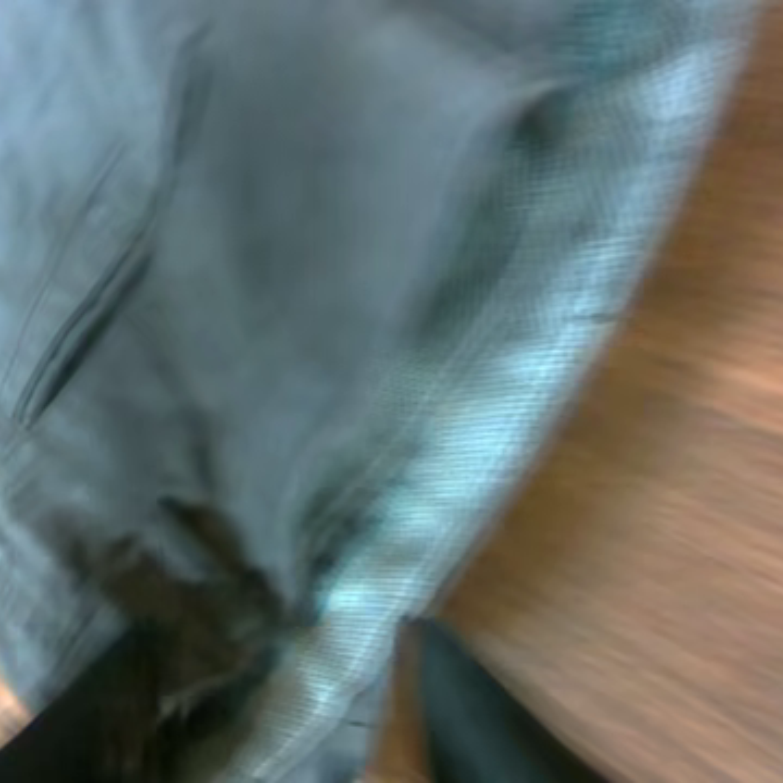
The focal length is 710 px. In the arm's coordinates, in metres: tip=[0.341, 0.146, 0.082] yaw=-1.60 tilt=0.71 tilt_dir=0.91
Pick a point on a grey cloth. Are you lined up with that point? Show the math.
Grey cloth: pixel (299, 346)
Where the gripper would land if it went straight down: (508, 523)
Error right in the picture: about -0.064 m
Error up in the picture: about 0.043 m
Picture right, in the arm's axes = (cos(yaw), sin(yaw)) = (cos(-1.60), sin(-1.60)) = (-0.029, -1.000)
Picture up, in the arm's axes = (-sin(yaw), cos(yaw)) = (1.000, -0.029)
Move = error right * picture right + error up * picture up = -0.064 * (-0.029, -1.000) + 0.043 * (1.000, -0.029) = (0.045, 0.063) m
New position = tip + move = (0.341, 0.146) + (0.045, 0.063) = (0.386, 0.209) m
Length of the move = sqrt(0.045^2 + 0.063^2) = 0.077 m
Lined up (within 0.02 m)? 0.077 >= 0.02, so no
